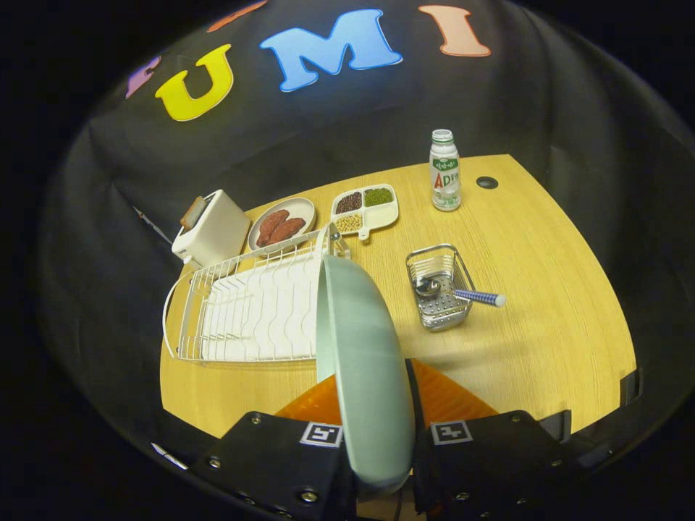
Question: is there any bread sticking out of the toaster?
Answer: yes, there is

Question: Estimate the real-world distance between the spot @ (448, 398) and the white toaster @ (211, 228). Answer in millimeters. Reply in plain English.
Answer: Somewhere around 600 millimeters.

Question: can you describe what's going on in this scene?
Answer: a gripper is holding a pale green dish over a light wooden table, next to a white dish rack. around it are a toaster with bread, a plate of reddish-brown food, a divided tray, a metal wire basket and a white and green bottle. behind the table is a black backdrop with big colorful letters on it.

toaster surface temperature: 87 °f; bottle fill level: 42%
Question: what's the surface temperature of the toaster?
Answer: the toaster's surface is at 87 °f.

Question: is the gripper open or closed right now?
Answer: it's closed around a pale green dish.

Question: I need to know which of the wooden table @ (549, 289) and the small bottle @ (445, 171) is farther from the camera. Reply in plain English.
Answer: Probably the small bottle.

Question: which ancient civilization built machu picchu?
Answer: the inca

